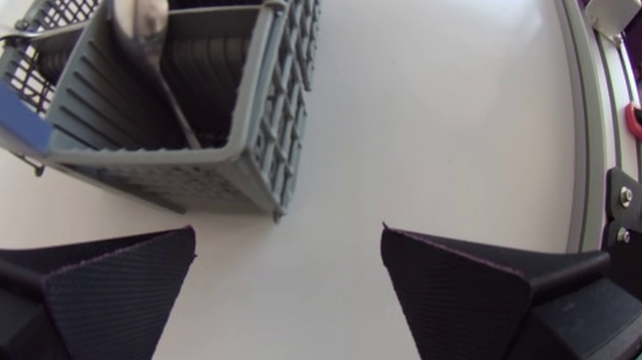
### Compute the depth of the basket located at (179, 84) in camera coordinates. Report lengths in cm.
Its depth is about 12.6 centimeters.

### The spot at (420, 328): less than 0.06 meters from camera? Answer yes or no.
No.

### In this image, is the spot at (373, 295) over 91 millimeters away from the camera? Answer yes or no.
Yes.

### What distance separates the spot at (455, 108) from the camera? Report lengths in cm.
Around 20.1 centimeters.

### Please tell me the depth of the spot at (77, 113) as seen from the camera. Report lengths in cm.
It's roughly 8.5 centimeters from the lens.

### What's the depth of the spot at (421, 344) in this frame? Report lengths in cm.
The depth is 8.1 centimeters.

